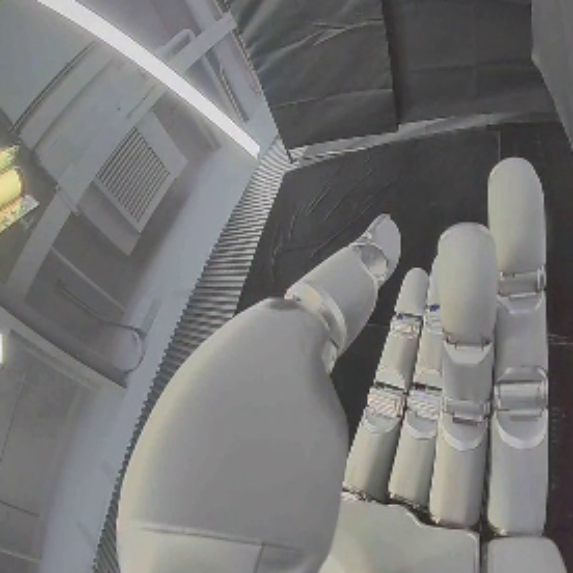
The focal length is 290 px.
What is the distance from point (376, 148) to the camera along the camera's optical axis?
1.244 m

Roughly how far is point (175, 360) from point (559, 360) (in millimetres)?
1460

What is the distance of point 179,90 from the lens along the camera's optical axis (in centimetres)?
141.8

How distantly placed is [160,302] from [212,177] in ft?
3.235

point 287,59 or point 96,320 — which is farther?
point 96,320

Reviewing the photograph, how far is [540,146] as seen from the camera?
0.750 m

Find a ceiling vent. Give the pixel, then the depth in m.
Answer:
(127,179), 1.749 m

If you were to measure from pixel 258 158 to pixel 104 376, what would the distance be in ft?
4.926

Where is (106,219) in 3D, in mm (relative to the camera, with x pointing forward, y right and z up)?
(1678, -1188, 382)

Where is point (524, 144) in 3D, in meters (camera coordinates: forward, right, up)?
(0.796, 0.887, 0.486)

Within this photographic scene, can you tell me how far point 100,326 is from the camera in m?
1.635

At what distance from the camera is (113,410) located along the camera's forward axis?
1.382 m

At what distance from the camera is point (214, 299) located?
4.291 ft

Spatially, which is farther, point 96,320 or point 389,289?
point 96,320

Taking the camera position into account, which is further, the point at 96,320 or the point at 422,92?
the point at 96,320

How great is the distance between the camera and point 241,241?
4.718ft

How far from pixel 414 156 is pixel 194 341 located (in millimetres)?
1160

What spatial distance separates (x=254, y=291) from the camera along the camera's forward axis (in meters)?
1.174
